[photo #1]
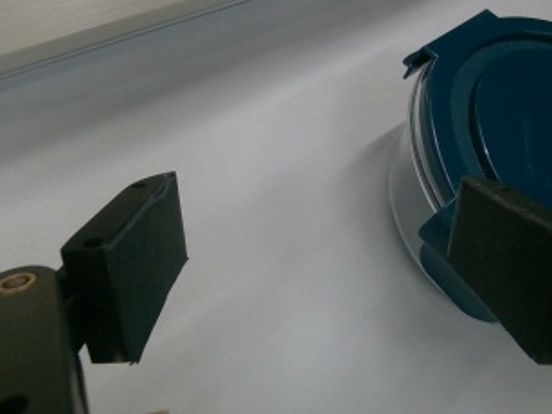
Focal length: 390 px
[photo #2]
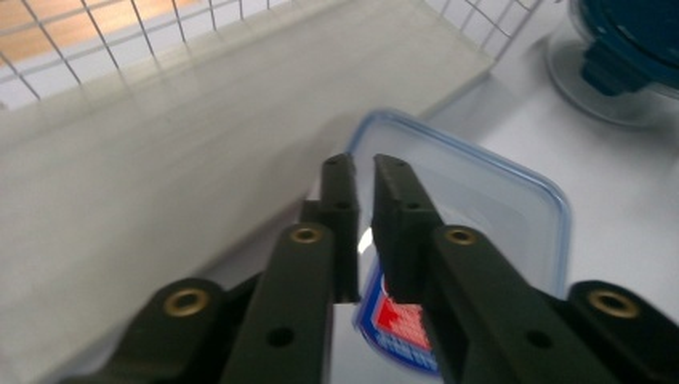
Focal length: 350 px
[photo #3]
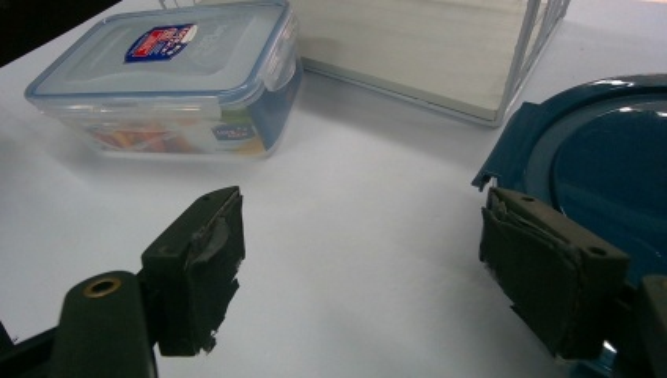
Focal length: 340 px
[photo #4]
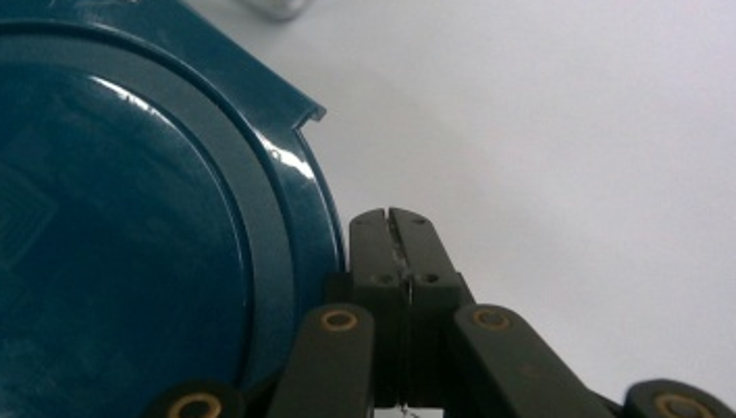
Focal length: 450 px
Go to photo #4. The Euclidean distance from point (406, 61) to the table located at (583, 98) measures 7.2 cm.
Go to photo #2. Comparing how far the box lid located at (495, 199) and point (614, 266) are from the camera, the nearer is the box lid located at (495, 199).
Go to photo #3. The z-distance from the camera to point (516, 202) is 8.6 cm.
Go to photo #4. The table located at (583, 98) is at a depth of 18.4 cm.
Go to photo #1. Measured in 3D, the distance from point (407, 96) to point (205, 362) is 19.1 cm.
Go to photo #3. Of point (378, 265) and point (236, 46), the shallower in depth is point (378, 265).
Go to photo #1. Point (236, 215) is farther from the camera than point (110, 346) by 10.5 cm.
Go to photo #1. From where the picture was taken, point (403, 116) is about 23.3 cm away.
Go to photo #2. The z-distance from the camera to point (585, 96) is 32.3 cm.
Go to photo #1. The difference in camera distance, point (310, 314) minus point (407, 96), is -6.9 cm.
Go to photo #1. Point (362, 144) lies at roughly 21.7 cm from the camera.
